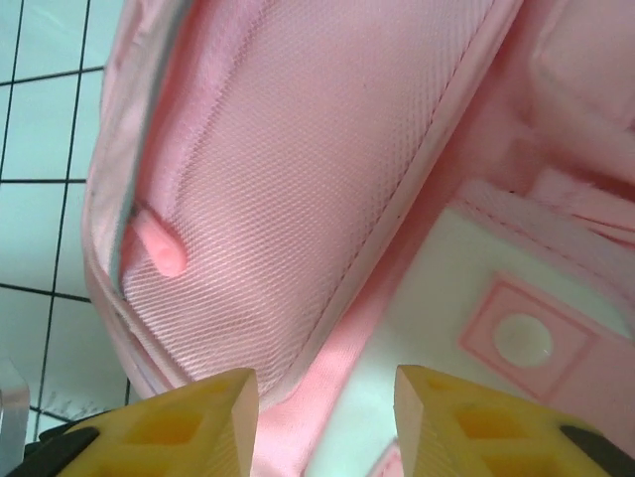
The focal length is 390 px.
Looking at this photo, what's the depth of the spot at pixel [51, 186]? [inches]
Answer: 13.9
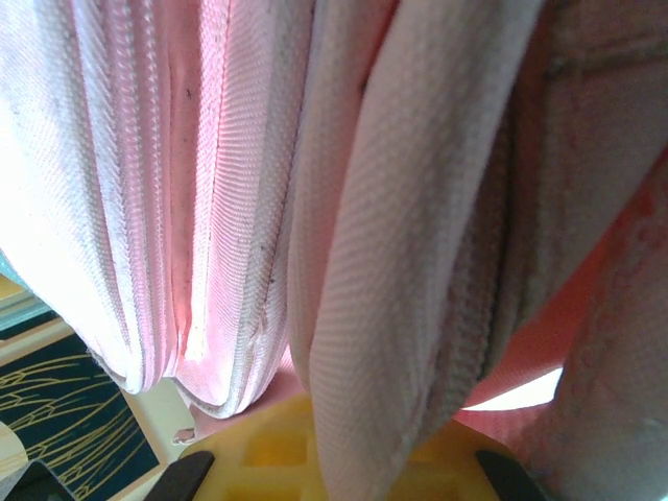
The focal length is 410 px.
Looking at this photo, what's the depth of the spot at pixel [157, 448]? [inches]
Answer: 29.2
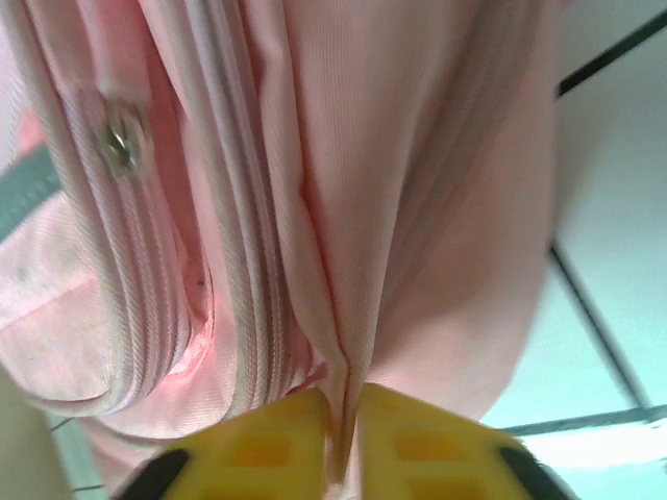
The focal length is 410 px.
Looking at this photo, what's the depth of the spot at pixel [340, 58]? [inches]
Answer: 3.5
